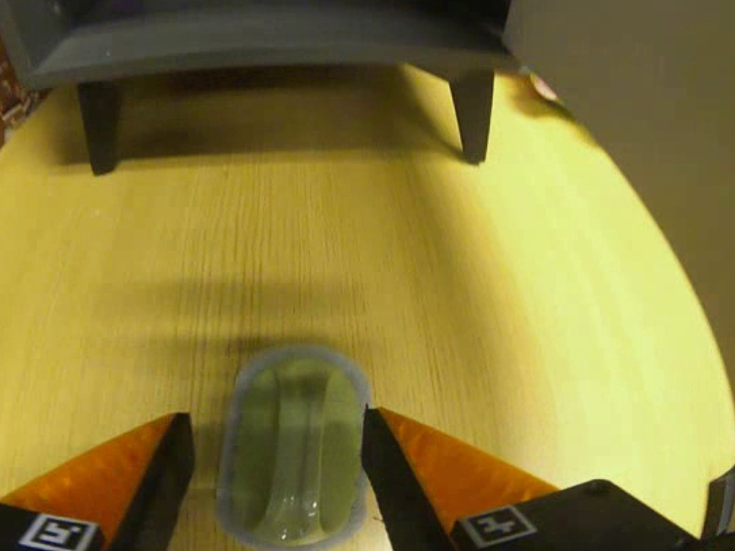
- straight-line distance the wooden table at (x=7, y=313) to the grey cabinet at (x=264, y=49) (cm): 28
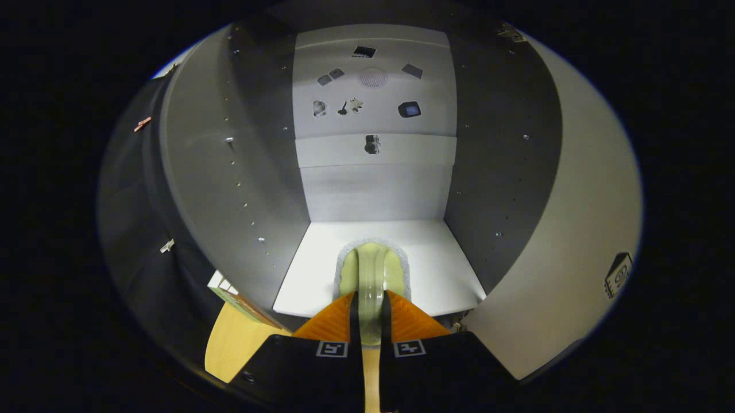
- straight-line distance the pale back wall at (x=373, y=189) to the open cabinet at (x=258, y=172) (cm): 25
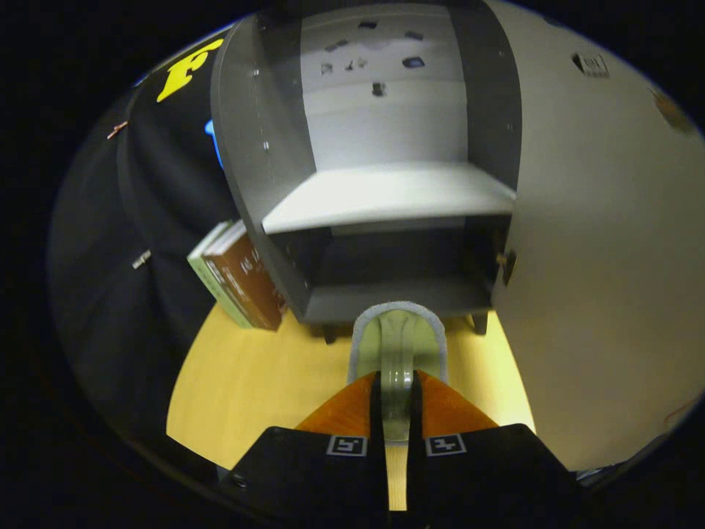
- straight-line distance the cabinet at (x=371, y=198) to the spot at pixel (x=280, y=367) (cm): 44
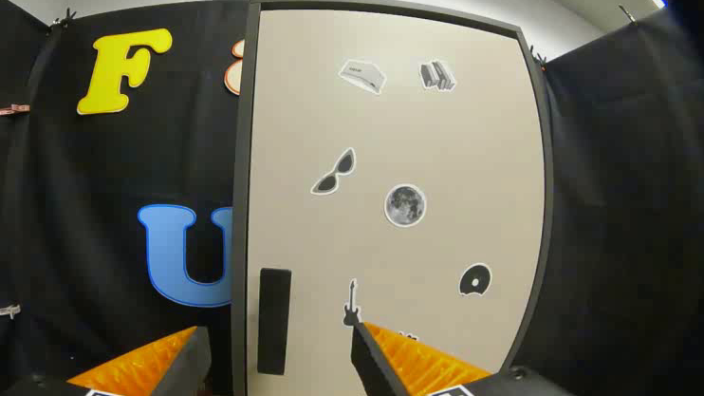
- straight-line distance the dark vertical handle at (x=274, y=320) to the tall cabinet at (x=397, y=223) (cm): 18
